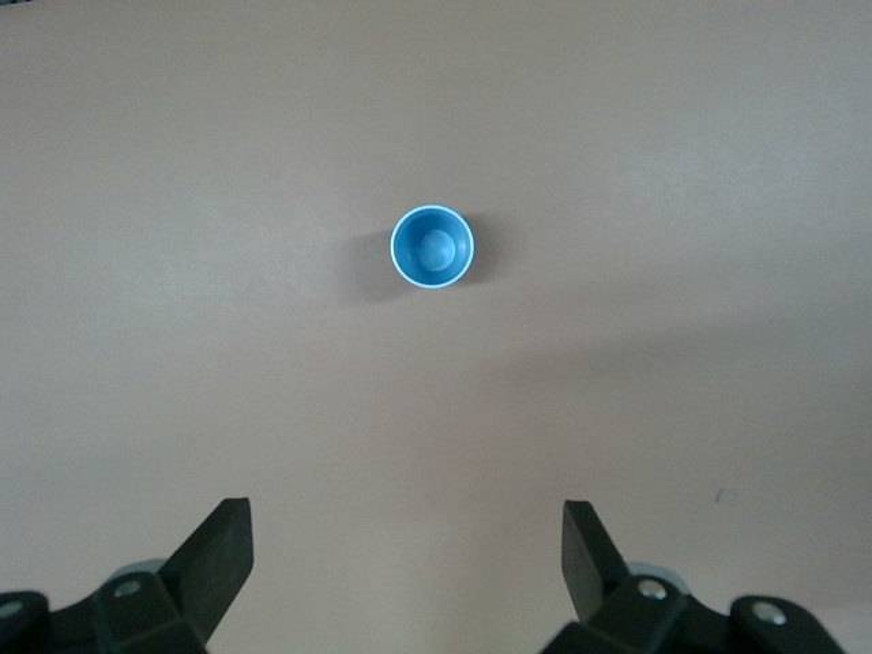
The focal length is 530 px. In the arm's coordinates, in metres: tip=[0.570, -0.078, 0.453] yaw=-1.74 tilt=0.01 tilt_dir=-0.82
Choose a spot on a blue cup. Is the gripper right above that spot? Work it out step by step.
Blue cup: pixel (431, 239)
Spot straight below the gripper: (429, 355)
Offset right in the picture ≈ 0.004 m
Offset up in the picture ≈ 0.131 m
Picture right, in the arm's axes = (cos(yaw), sin(yaw)) = (cos(-1.74), sin(-1.74)) = (-0.168, -0.986)
Picture up, in the arm's axes = (-sin(yaw), cos(yaw)) = (0.986, -0.168)
Move = offset right * picture right + offset up * picture up = 0.004 * (-0.168, -0.986) + 0.131 * (0.986, -0.168) = (0.128, -0.026) m
New position = tip + move = (0.570, -0.078) + (0.128, -0.026) = (0.698, -0.104) m
Distance to move = sqrt(0.128^2 + (-0.026)^2) = 0.131 m
Lined up (within 0.02 m)? 0.131 >= 0.02, so no
